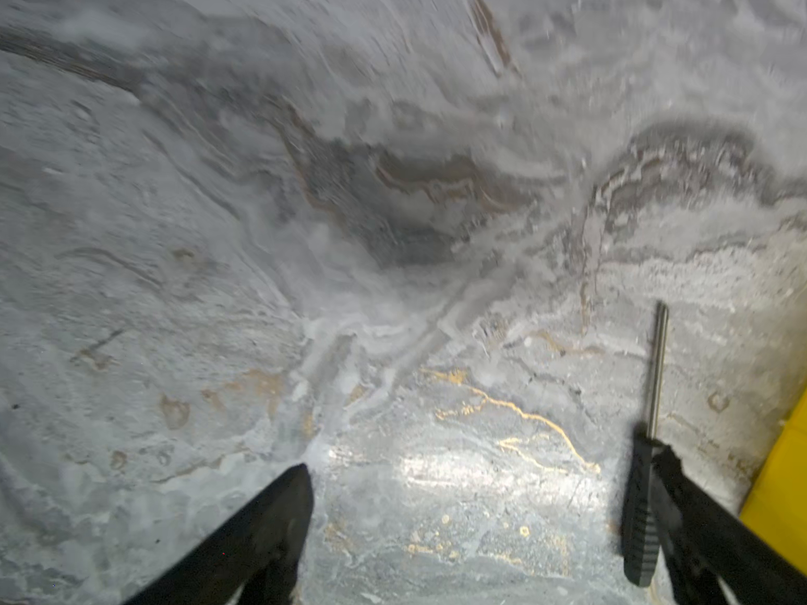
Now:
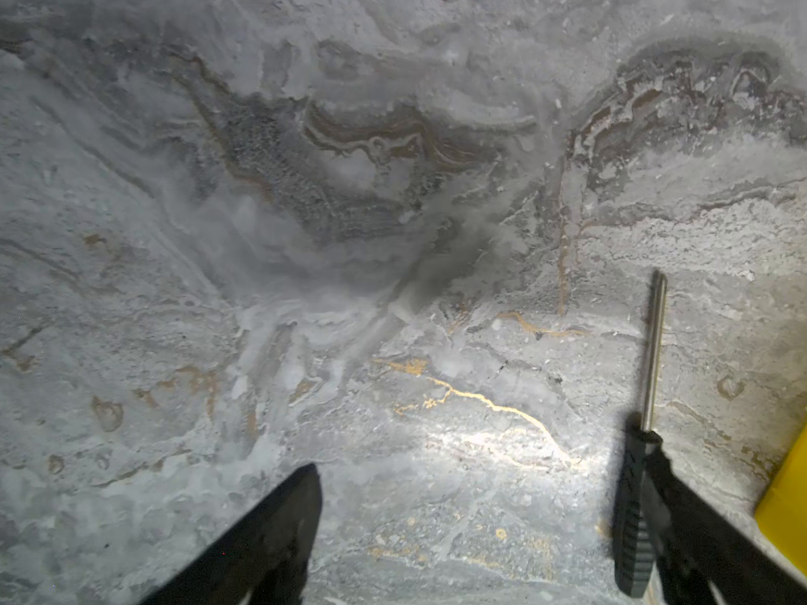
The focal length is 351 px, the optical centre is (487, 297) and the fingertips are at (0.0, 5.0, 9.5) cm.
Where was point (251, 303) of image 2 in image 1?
[317, 315]
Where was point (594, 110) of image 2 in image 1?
[612, 170]
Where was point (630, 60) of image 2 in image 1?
[640, 133]
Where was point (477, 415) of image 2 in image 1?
[508, 422]
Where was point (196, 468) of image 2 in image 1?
[252, 465]
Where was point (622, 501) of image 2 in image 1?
[631, 501]
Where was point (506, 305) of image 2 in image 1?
[536, 326]
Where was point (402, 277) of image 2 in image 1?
[451, 298]
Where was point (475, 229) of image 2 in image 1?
[513, 260]
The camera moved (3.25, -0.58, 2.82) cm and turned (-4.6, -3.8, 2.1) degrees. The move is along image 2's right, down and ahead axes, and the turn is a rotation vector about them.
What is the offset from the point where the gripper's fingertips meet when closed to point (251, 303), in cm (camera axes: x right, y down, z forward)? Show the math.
In image 1: (317, 315)
Lens distortion: small
With the camera's turn undone = (317, 315) rotated by (4.6, 3.8, -2.1) degrees = (345, 292)
Shift in x = 345 - 251 = 94 px
Pixels from centre = 345 - 487 = -142 px
Depth = (focal length * move right - pixels from centre * move ahead) / shift = (351 * 3.25 - (-142) * 2.82) / 94 = (1140.75 - (-400.44)) / 94 = 1541.19 / 94 = 16.4 cm
Right of the camera = (x - centre x) * depth / focal length = (251 - 487) * 16.4 / 351 = -11.0 cm
Down from the camera = (y - centre y) * depth / focal length = (303 - 297) * 16.4 / 351 = 0.3 cm
Offset = (right, down, depth) - fingertips = (-11.0, 0.3, 16.4) - (0.0, 5.0, 9.5) = (-11.0, -4.7, 6.9) cm
Would closing now pinch that exact spot? no
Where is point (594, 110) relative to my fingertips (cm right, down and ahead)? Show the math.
In image 1: (612, 170)
Lens distortion: small
With the camera's turn undone = (612, 170) rotated by (4.6, 3.8, -2.1) degrees = (638, 128)
Shift in x = 638 - 594 = 44 px
Pixels from centre = 638 - 487 = 151 px
Depth = (focal length * move right - pixels from centre * move ahead) / shift = (351 * 3.25 - 151 * 2.82) / 44 = (1140.75 - 425.82) / 44 = 714.93 / 44 = 16.2 cm
Right of the camera ≈ 4.9 cm
Down from the camera ≈ -8.1 cm
Offset = (right, down, depth) - fingertips = (4.9, -8.1, 16.2) - (0.0, 5.0, 9.5) = (4.9, -13.1, 6.7) cm
Would closing now pinch that exact spot? no
